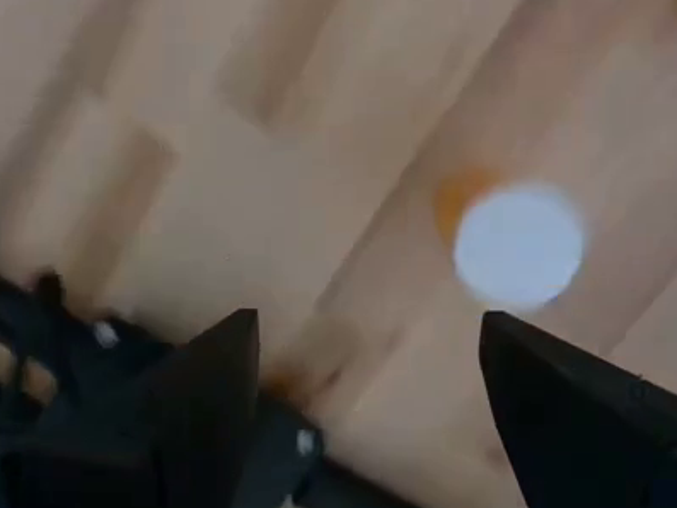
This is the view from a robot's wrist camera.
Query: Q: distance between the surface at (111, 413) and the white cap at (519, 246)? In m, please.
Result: 0.160
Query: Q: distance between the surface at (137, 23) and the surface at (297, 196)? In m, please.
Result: 0.102
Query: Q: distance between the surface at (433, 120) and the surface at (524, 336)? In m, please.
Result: 0.170
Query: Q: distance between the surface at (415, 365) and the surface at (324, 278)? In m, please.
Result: 0.066
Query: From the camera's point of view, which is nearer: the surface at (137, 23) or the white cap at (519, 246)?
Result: white cap at (519, 246)
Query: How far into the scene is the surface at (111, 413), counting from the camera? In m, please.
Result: 0.065
